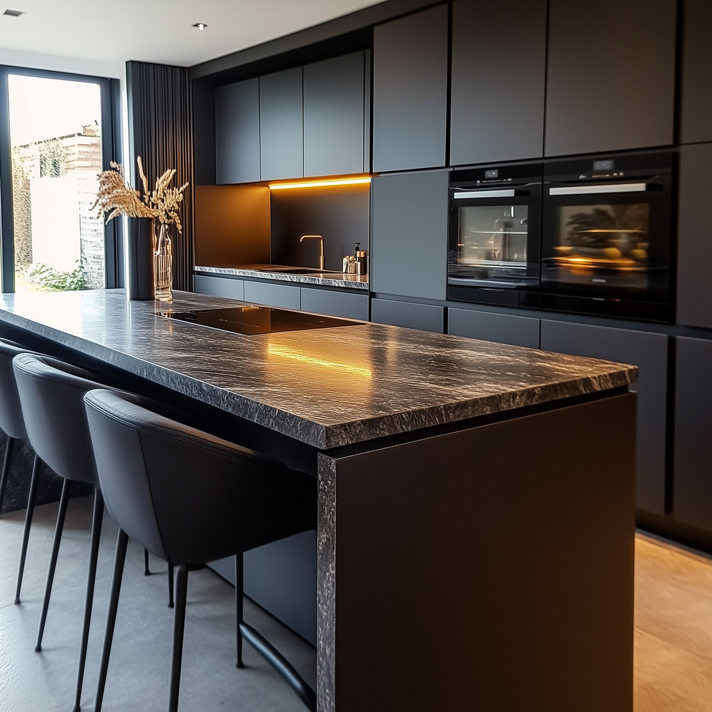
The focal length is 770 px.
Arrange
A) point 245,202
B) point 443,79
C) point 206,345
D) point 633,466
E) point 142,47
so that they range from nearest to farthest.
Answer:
point 633,466, point 206,345, point 443,79, point 142,47, point 245,202

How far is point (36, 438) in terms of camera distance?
6.91ft

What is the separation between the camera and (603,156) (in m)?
3.31

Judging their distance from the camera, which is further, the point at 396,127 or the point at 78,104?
the point at 78,104

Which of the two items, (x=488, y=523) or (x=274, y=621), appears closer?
(x=488, y=523)

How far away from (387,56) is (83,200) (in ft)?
10.0

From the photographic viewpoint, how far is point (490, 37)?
3.78 meters

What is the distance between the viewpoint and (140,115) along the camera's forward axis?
5957 millimetres

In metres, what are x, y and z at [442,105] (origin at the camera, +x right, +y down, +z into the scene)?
(0.46, -1.34, 4.08)

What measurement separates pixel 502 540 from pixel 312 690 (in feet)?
2.39

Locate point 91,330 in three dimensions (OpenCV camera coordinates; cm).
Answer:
(-84, -8, 245)

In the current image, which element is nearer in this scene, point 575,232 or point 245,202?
point 575,232

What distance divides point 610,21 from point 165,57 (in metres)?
3.72

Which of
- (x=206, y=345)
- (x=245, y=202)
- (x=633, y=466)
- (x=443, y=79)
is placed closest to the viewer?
(x=633, y=466)

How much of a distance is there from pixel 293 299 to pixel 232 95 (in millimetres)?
1941

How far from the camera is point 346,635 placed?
1316 mm

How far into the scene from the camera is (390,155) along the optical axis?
4.48 m

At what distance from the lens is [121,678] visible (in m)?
2.12

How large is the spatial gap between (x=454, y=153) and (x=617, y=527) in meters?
2.68

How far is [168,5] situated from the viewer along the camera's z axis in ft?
14.6

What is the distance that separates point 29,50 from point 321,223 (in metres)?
2.49

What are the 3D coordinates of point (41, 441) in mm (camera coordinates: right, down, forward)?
(-853, 231, 2076)

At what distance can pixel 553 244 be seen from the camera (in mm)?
3574
